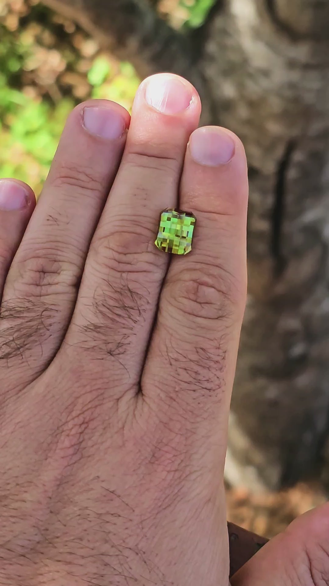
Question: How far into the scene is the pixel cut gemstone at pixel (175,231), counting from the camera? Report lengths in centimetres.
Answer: Maybe 18.7 centimetres.

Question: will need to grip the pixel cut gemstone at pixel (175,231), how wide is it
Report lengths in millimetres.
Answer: It's about 9 millimetres across.

